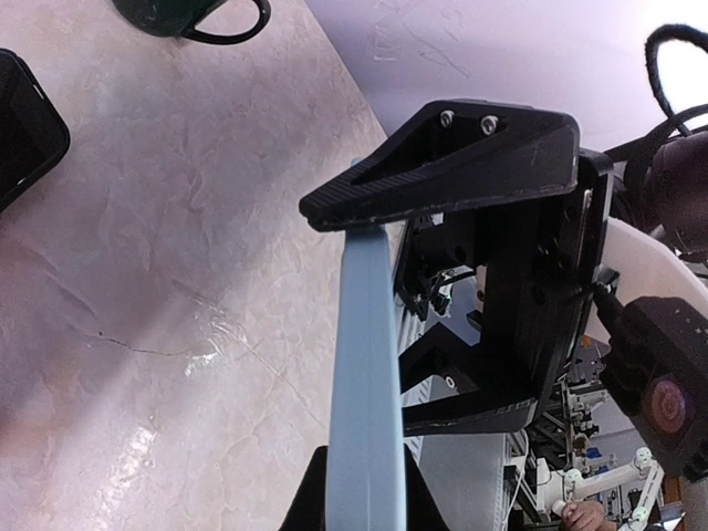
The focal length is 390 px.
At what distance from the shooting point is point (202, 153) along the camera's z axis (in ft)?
0.80

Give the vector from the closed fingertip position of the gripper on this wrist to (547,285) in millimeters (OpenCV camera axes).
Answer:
(70, -43, 39)

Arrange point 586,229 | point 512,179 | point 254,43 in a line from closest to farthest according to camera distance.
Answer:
point 512,179
point 586,229
point 254,43

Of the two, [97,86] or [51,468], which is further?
[97,86]

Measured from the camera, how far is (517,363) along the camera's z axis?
6.16 inches

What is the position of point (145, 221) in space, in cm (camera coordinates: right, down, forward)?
(-11.6, -2.5, 19.5)

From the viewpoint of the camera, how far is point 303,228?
326 mm

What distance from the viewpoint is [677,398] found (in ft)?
0.24

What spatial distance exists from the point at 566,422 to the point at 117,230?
3675 millimetres

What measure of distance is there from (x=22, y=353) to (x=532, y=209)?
0.702 ft

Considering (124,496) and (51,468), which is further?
(124,496)

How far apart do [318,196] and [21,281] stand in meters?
0.14

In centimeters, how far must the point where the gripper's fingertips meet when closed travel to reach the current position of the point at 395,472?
4.7

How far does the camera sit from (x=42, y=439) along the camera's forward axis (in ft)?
0.38

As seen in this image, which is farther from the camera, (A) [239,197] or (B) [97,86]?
(A) [239,197]

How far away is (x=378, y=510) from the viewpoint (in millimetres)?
49

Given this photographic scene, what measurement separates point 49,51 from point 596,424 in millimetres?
4227

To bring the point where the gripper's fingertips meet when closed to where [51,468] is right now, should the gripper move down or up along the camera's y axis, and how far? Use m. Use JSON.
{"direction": "down", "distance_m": 0.035}

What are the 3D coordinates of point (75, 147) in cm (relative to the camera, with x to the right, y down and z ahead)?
(-14.7, -6.2, 16.2)

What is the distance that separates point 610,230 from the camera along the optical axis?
0.404 feet

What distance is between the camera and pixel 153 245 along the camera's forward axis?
0.20m

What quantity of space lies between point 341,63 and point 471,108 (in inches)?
17.82

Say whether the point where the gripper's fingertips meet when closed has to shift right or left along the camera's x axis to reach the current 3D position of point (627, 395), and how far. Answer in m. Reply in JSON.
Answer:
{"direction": "right", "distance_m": 0.082}

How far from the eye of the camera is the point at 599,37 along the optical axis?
45.1 centimetres

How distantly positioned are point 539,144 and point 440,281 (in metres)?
0.45

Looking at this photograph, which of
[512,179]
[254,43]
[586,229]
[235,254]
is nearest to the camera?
[512,179]

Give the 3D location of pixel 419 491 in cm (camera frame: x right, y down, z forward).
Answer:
(1.3, 4.4, 6.8)
